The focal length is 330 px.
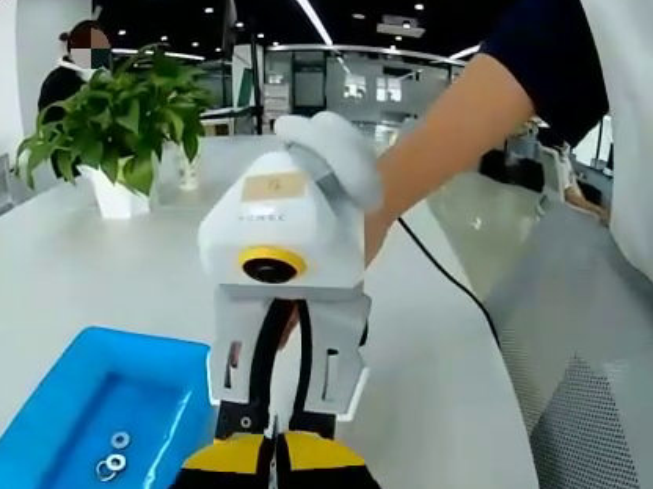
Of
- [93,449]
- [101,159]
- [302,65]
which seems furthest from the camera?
[302,65]

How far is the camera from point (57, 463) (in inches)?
5.48

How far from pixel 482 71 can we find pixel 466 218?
11.094 feet

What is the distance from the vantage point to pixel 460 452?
200 millimetres

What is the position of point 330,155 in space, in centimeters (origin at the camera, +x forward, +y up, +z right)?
(13.4, 3.7, 0.2)

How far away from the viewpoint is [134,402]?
211 mm

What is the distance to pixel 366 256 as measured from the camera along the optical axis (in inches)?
8.86

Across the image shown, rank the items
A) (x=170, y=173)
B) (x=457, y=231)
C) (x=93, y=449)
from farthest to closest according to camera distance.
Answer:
(x=457, y=231) → (x=170, y=173) → (x=93, y=449)

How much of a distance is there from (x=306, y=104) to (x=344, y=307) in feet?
20.12

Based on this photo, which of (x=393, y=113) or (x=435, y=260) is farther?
(x=393, y=113)

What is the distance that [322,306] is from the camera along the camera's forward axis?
0.17 metres

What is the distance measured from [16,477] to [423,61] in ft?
21.81

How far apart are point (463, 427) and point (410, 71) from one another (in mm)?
6365

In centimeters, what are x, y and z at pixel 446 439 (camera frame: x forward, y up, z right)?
(21.1, -14.4, 9.9)

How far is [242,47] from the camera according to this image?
1705 mm

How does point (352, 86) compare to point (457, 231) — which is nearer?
point (457, 231)

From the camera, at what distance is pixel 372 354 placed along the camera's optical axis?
0.29 m

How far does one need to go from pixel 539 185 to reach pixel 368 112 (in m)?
3.22

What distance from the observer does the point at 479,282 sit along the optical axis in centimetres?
217.3

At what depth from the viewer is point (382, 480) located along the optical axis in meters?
0.18

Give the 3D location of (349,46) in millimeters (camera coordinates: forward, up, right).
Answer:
(5253, 3607, 553)

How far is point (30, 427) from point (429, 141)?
13.66 inches

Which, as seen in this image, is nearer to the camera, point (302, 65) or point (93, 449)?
point (93, 449)
